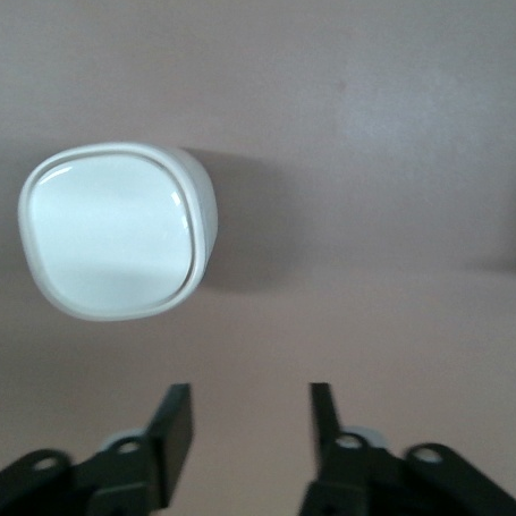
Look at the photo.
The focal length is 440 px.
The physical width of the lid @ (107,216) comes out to 132 millimetres.
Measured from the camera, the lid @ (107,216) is 322 millimetres away.
